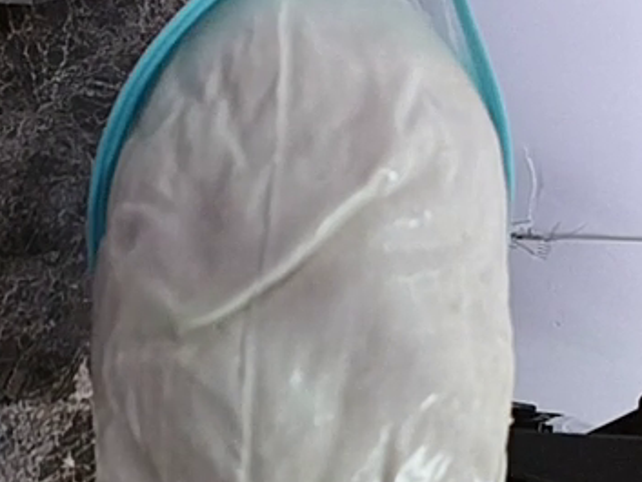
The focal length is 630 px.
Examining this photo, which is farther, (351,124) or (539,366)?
(539,366)

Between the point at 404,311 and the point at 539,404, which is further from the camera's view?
the point at 539,404

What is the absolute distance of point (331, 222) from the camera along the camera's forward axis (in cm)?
6.0

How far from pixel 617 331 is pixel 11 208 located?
686mm

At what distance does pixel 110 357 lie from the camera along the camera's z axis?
6.3cm

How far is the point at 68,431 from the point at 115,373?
6.57 inches

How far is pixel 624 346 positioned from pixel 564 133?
0.854ft

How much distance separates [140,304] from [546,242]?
0.707 meters

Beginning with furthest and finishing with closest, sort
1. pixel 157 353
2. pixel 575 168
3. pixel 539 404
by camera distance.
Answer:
pixel 539 404
pixel 575 168
pixel 157 353

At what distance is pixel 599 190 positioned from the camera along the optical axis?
0.677m

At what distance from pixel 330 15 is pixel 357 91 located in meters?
0.011

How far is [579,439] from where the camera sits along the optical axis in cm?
11.0

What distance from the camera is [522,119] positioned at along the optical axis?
2.301 ft

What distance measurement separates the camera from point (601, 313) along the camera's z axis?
0.690 m

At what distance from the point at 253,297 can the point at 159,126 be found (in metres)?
0.022

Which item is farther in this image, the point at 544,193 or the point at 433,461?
the point at 544,193

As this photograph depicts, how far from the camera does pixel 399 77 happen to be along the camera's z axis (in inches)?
2.62

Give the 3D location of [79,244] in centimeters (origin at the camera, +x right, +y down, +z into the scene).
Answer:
(-8.7, 0.1, 21.3)

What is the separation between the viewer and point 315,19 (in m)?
0.067

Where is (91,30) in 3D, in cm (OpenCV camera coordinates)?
(-8.5, -8.1, 21.7)

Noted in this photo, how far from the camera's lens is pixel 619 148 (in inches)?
26.03

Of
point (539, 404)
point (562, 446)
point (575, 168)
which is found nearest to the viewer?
point (562, 446)

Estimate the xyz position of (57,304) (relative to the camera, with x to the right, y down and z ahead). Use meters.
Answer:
(-0.092, 0.022, 0.203)
